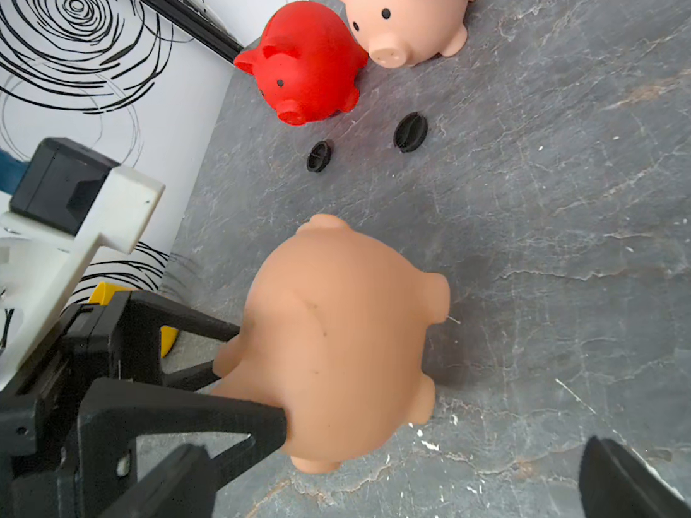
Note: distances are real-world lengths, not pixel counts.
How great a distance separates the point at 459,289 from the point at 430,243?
4.6 centimetres

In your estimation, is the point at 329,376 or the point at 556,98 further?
the point at 556,98

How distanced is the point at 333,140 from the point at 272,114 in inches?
7.37

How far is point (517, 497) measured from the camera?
22.2 centimetres

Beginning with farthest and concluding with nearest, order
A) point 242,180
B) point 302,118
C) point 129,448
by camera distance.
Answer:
point 242,180
point 302,118
point 129,448

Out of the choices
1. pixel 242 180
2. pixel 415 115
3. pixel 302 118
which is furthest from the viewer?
pixel 242 180

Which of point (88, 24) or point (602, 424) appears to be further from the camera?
point (88, 24)

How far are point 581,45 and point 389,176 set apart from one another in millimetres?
178

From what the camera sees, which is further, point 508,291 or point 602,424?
point 508,291

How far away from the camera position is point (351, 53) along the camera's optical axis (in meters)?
0.438

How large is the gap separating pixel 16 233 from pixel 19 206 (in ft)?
0.040

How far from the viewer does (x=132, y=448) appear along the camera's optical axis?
174 millimetres

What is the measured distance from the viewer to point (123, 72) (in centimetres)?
75.9

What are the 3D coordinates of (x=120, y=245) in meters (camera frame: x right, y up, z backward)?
(-0.093, 0.006, -0.193)

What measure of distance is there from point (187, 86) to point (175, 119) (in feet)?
0.221

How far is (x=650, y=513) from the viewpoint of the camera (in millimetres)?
70

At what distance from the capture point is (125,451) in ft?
0.555

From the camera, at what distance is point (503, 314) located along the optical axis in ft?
0.836

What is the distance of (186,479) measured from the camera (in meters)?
0.089

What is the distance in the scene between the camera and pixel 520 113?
287 mm

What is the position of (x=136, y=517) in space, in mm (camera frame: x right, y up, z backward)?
(-34, -40, -79)

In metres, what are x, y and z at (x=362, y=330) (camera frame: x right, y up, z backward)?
(0.009, -0.031, -0.204)

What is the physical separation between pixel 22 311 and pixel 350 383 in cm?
14.1
